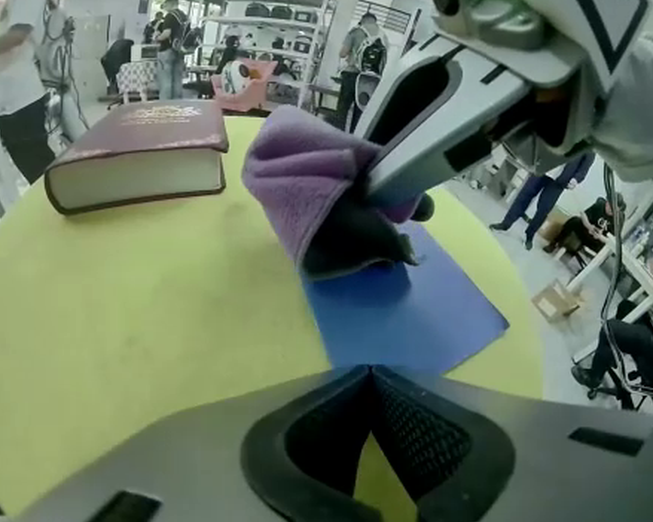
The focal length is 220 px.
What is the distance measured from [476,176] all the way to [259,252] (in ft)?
14.436

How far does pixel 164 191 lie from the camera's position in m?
0.178

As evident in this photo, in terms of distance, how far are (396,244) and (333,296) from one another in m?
0.055

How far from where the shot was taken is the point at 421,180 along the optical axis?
0.354ft

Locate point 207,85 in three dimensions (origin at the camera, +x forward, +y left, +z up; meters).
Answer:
(2.679, 1.848, 2.525)

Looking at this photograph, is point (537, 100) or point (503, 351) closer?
point (537, 100)

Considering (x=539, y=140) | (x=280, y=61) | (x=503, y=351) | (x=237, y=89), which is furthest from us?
(x=280, y=61)

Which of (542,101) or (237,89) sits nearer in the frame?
(542,101)

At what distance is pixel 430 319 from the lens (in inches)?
5.76

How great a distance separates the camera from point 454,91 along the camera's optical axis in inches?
3.13

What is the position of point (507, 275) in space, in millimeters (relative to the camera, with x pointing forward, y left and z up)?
(209, -209, -19)

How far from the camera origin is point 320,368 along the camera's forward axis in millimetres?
113

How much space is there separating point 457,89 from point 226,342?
0.560 ft

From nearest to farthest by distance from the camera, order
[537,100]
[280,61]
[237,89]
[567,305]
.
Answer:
[537,100]
[567,305]
[237,89]
[280,61]

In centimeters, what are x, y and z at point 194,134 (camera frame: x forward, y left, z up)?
(17.9, 12.4, 11.2)

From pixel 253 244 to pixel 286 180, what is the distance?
0.069 metres

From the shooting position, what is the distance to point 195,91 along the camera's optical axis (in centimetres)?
282.0

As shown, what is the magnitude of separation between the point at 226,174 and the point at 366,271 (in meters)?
0.184

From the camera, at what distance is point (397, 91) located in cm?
11.4

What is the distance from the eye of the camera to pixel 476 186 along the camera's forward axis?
3.342 m

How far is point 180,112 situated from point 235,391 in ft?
1.015

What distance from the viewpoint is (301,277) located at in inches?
6.07

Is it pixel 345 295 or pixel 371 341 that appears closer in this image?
pixel 371 341
